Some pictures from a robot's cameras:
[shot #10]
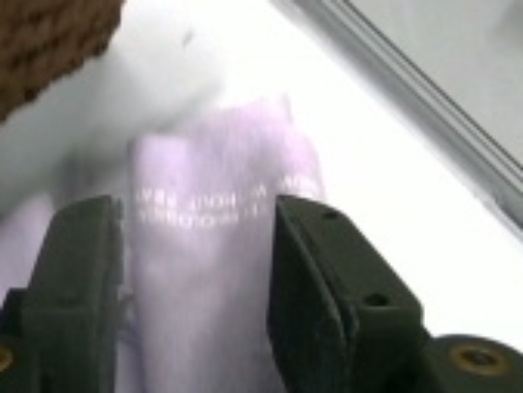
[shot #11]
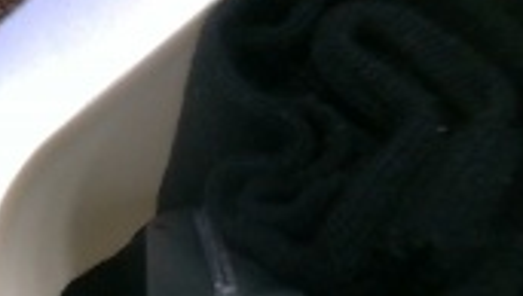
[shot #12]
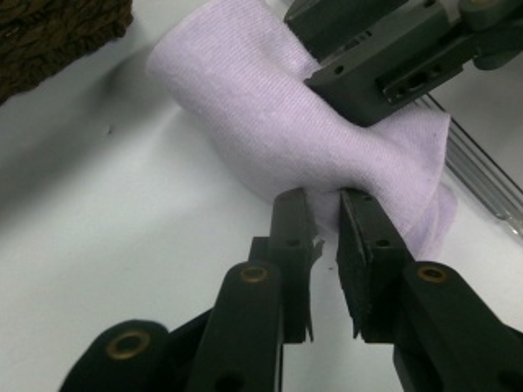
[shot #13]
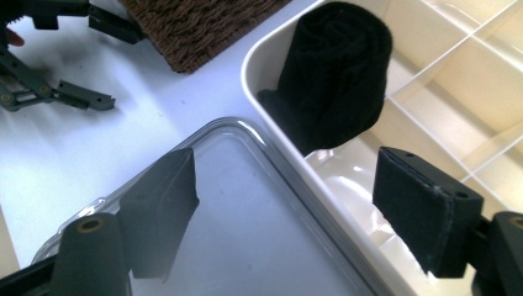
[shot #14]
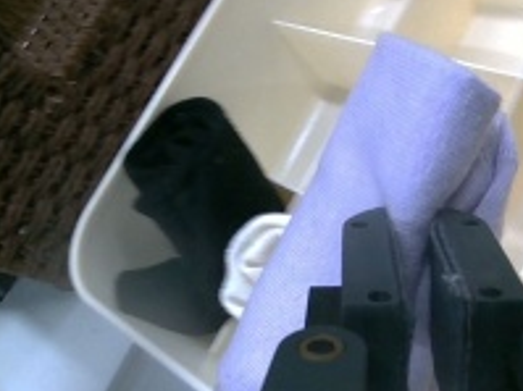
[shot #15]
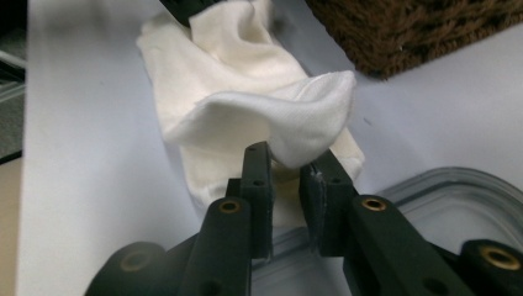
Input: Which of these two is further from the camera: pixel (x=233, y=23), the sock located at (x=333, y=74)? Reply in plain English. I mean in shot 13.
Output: Depth comparison of pixel (x=233, y=23) and the sock located at (x=333, y=74): the farther is pixel (x=233, y=23).
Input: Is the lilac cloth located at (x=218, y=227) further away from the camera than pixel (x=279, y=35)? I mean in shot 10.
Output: no
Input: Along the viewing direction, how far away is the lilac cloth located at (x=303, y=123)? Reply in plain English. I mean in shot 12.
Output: The distance from the camera to the lilac cloth located at (x=303, y=123) is 0.090 metres.
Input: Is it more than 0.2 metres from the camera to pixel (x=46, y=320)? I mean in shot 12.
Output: no
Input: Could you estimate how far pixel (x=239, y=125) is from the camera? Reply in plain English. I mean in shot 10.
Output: Measured from the camera, pixel (x=239, y=125) is 0.161 metres away.
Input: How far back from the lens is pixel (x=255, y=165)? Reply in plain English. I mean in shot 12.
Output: The camera is separated from pixel (x=255, y=165) by 0.092 metres.
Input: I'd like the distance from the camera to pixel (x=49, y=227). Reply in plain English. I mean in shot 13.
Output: Pixel (x=49, y=227) is at a depth of 0.211 metres.
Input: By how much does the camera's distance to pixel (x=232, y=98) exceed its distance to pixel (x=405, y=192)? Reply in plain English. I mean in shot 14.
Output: Pixel (x=232, y=98) is more remote from the camera than pixel (x=405, y=192) by 0.149 metres.
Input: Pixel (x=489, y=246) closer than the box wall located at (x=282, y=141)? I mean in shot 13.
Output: yes
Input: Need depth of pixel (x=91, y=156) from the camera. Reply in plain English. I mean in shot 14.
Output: Pixel (x=91, y=156) appears at a camera distance of 0.299 metres.
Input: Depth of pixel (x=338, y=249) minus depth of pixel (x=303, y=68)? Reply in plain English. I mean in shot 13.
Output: Taking pixel (x=303, y=68) as the reference, pixel (x=338, y=249) is farther away by 0.036 metres.
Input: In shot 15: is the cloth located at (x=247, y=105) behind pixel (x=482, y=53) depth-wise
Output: no
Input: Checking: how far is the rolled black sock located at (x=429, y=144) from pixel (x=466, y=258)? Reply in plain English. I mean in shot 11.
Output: The segment joining the rolled black sock located at (x=429, y=144) and pixel (x=466, y=258) has a length of 0.013 metres.
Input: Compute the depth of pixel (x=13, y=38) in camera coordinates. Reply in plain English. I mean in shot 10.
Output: The photo places pixel (x=13, y=38) at a depth of 0.126 metres.
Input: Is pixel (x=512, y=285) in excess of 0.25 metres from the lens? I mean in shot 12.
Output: no
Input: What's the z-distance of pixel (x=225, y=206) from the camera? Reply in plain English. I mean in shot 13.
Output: Pixel (x=225, y=206) lies at roughly 0.195 metres from the camera.
